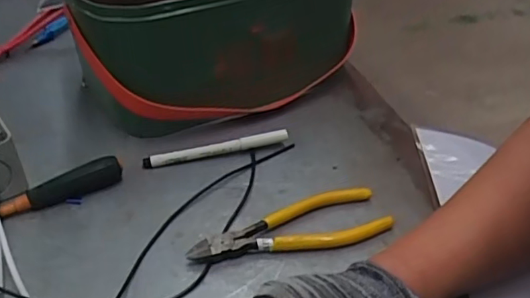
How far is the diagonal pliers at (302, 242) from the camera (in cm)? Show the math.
Opposite edges: (186, 257), (392, 216)
Physical size parallel to the image plane ≈ 17.1 cm
Apparent size = √((392 - 186)² + (257 - 216)²) = 210 px
Focal length ≈ 520 px
Depth = focal length × physical size / apparent size = 520 × 17.1 / 210 = 42.3 cm
